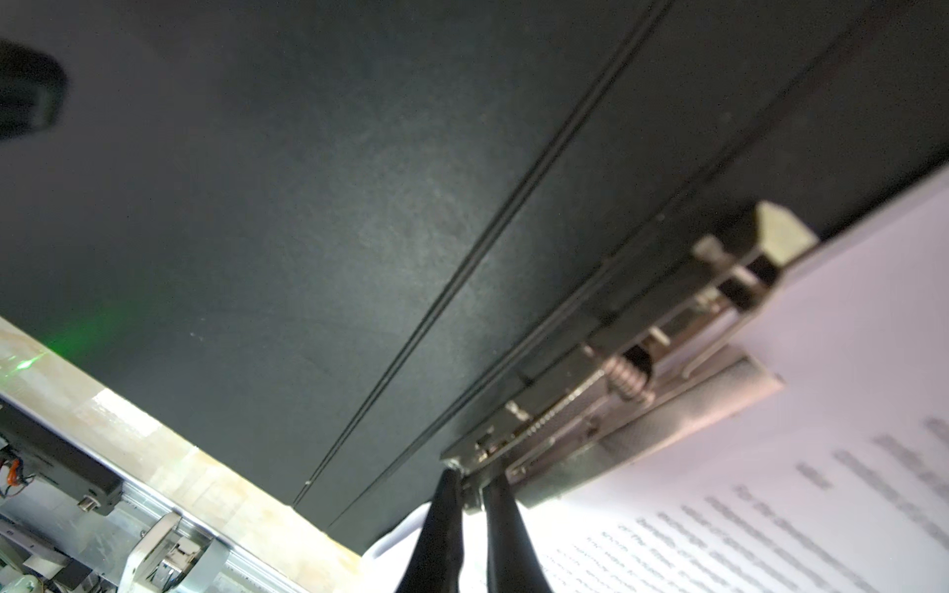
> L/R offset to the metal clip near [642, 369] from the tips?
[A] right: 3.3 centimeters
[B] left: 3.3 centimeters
[A]
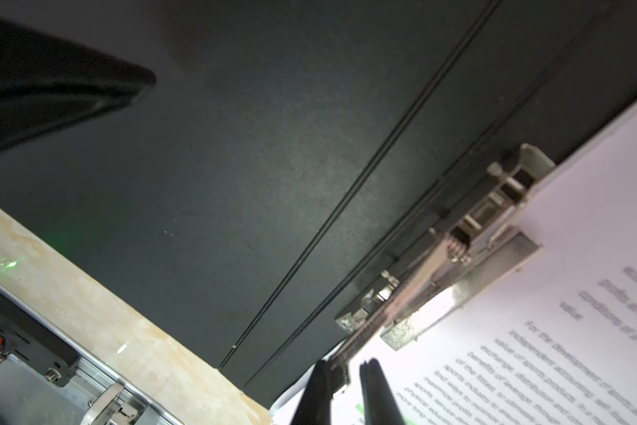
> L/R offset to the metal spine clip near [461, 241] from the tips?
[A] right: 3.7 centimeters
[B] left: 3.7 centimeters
[A]
